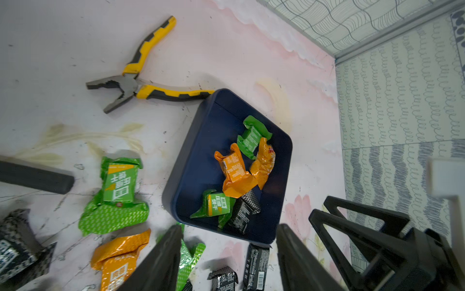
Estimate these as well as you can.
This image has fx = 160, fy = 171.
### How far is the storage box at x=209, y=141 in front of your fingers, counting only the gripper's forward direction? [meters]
Around 0.193m.

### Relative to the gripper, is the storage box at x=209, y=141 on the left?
Yep.

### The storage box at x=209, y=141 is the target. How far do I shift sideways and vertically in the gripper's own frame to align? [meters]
0.035m left, 0.040m down.

